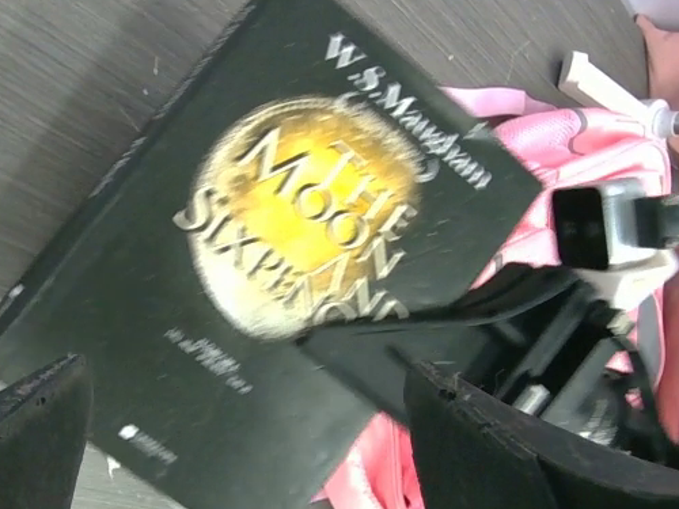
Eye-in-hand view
What forward distance along the gripper's pointing direction separates the fingertips from the bag at pixel (581, 147)? Answer in a sentence. I'd say 316mm.
Align with the bag at pixel (581, 147): left or right? Tell me briefly. Going by the photo, right.
Check: the book at pixel (310, 201) lies to the left of the end effector? no
Would the book at pixel (310, 201) remain out ahead of the end effector after it moves 90mm forward? yes
